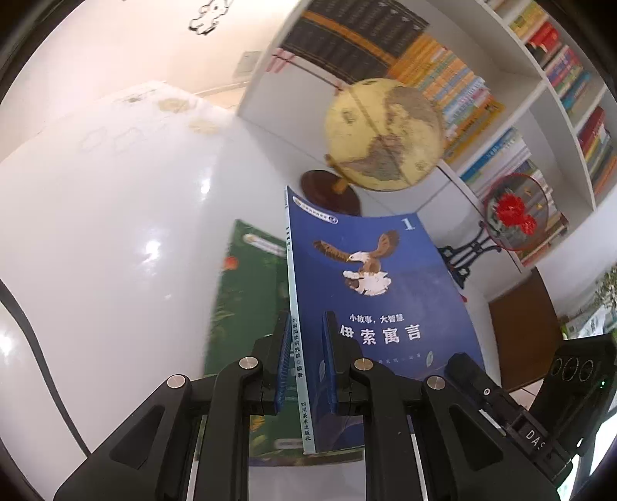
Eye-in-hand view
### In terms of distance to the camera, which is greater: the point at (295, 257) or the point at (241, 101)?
The point at (241, 101).

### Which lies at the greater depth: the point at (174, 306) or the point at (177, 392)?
The point at (174, 306).

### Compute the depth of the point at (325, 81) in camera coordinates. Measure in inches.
14.8 in.

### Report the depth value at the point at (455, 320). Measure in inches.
6.0 in.

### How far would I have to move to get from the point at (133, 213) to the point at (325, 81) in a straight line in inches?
16.3 in.

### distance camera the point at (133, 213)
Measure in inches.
8.6 in.

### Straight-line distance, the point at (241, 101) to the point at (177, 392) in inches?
21.8 in.

